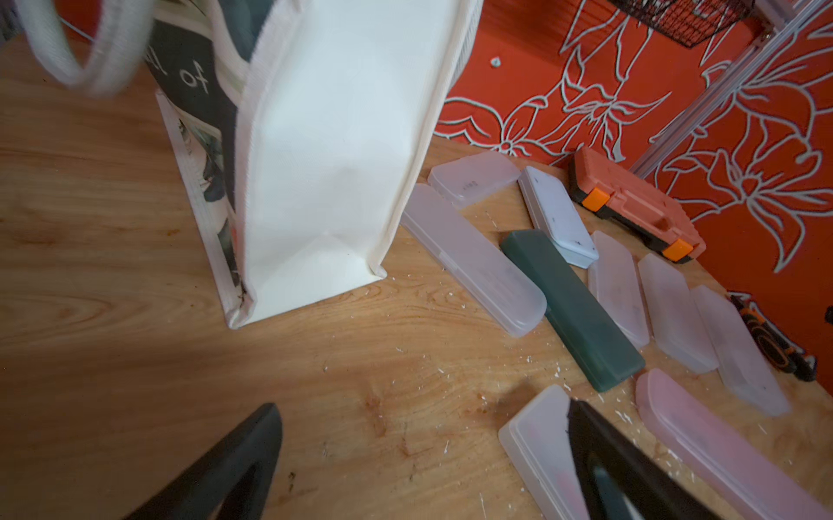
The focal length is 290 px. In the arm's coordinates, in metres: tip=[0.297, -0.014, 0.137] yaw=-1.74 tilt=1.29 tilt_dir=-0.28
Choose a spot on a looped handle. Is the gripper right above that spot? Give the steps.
Looped handle: pixel (126, 24)
Going straight down, the gripper lands at: (350, 489)
Error right in the picture ≈ -0.164 m
Error up in the picture ≈ 0.144 m
Picture right, in the arm's axes = (cos(yaw), sin(yaw)) = (cos(-1.74), sin(-1.74)) = (-0.168, -0.986)
Picture up, in the arm's axes = (-sin(yaw), cos(yaw)) = (0.986, -0.168)
Move = error right × picture right + error up × picture up = -0.164 × (-0.168, -0.986) + 0.144 × (0.986, -0.168) = (0.170, 0.138) m
Target = tip + move = (0.297, -0.014) + (0.170, 0.138) = (0.467, 0.124) m
Length of the move = √(0.170² + 0.138²) = 0.219 m
Lined up (within 0.02 m)? 0.219 ≥ 0.02, so no
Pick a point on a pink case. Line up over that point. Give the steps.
Pink case: pixel (765, 495)
Going straight down, the gripper lands at: (350, 489)
Error right in the picture ≈ 0.400 m
Error up in the picture ≈ 0.014 m (measured parallel to the ground, though from here the point appears below the landing spot)
Picture right, in the arm's axes = (cos(yaw), sin(yaw)) = (cos(-1.74), sin(-1.74)) = (-0.168, -0.986)
Picture up, in the arm's axes = (-sin(yaw), cos(yaw)) = (0.986, -0.168)
Move = error right × picture right + error up × picture up = 0.400 × (-0.168, -0.986) + 0.014 × (0.986, -0.168) = (-0.053, -0.397) m
Target = tip + move = (0.297, -0.014) + (-0.053, -0.397) = (0.244, -0.411) m
Length of the move = √((-0.053)² + (-0.397)²) = 0.401 m
Lined up before moving (within 0.02 m)? 0.401 ≥ 0.02, so no
